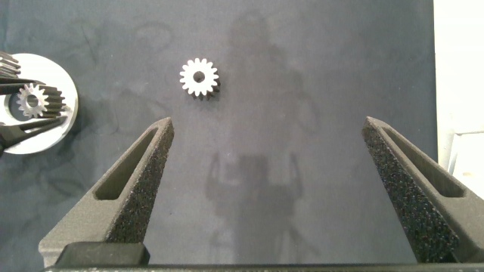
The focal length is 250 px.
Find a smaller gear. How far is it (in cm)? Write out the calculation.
Position in the image: (200, 81)
Edges: (182, 77), (218, 77)
Size in the image = 218 − 182 = 36 px
Physical size ≈ 4.6 cm
Distance = focal length × physical size ÷ size in the image = 250 × 4.6 ÷ 36 = 31.9 cm
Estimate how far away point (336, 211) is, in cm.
34.3
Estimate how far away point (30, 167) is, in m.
0.337
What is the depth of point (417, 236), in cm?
8.4
